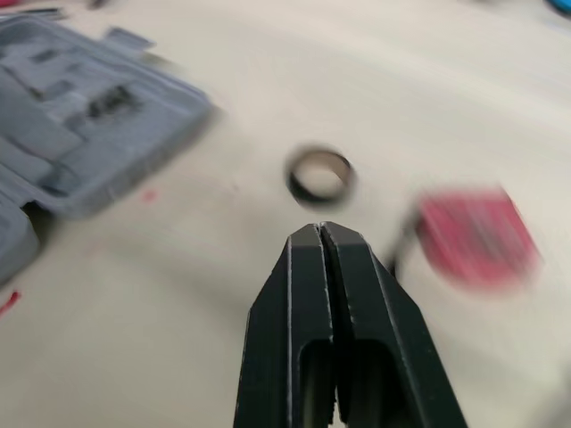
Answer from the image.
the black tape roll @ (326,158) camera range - 9 inches.
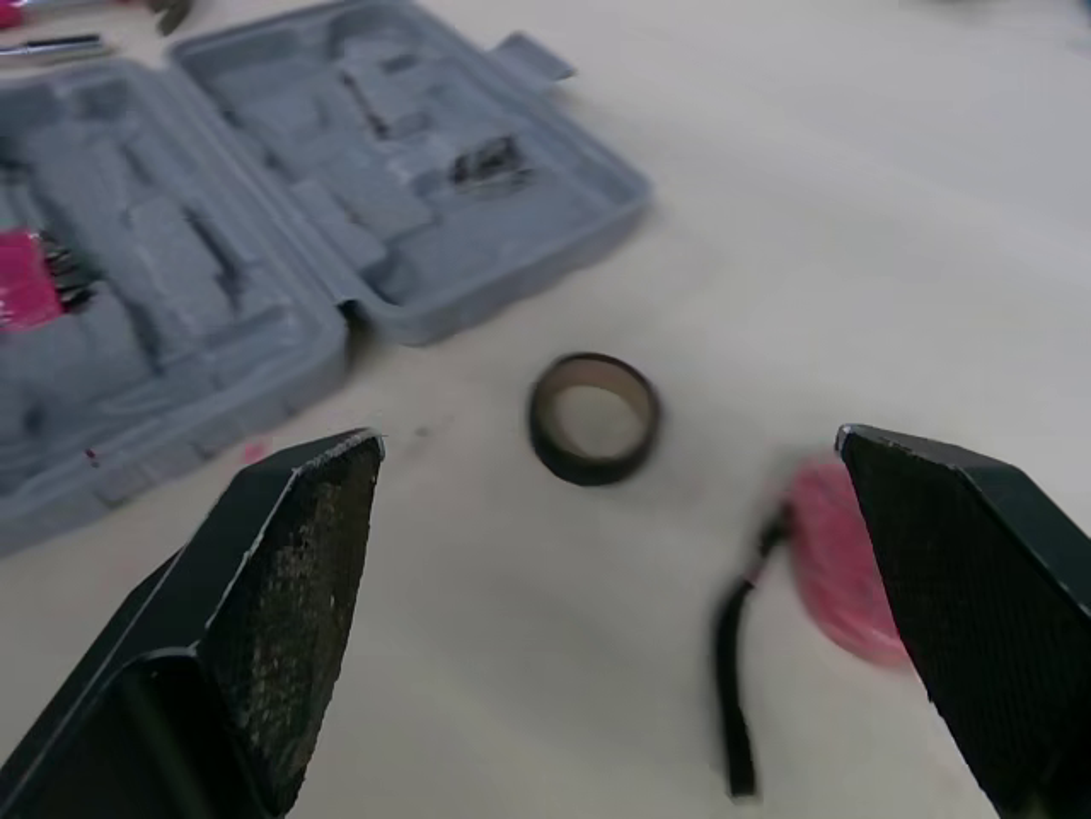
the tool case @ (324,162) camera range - 11 inches.
